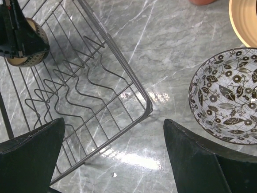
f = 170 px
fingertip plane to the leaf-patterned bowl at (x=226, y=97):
86 millimetres
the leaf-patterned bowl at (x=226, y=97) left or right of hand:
right
